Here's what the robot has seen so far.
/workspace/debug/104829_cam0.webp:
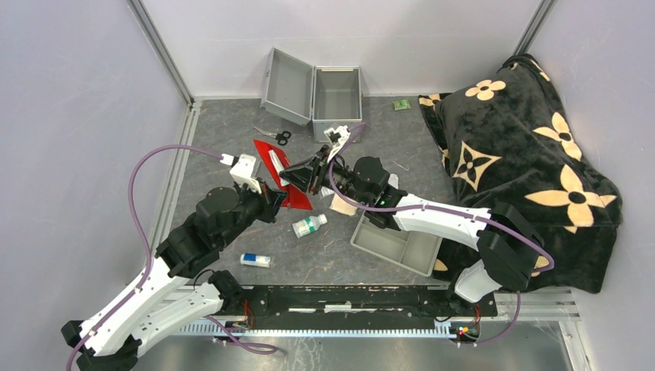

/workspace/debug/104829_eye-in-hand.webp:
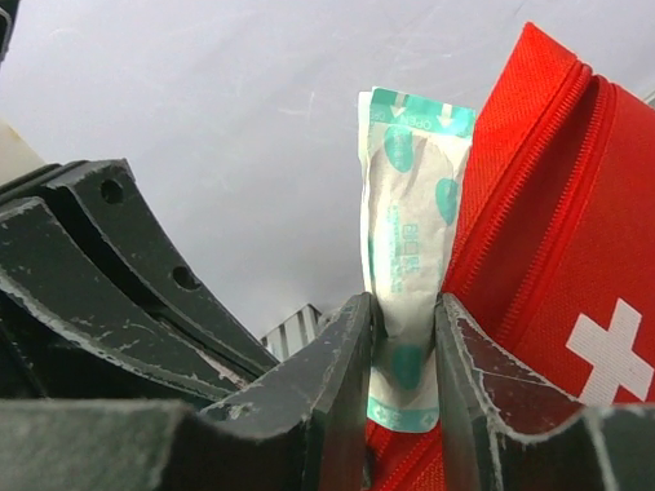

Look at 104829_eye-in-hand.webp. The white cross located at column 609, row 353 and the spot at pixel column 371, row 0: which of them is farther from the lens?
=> the spot at pixel column 371, row 0
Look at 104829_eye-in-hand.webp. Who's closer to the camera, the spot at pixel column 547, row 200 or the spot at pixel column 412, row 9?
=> the spot at pixel column 547, row 200
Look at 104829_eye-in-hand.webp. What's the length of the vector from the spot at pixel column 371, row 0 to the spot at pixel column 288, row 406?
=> 55.1 cm
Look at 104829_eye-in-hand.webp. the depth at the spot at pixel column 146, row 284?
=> 16.8 cm
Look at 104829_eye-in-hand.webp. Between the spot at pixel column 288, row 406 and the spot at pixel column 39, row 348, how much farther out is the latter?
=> 7.9 cm
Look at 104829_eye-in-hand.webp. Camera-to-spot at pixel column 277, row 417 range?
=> 7.3 cm
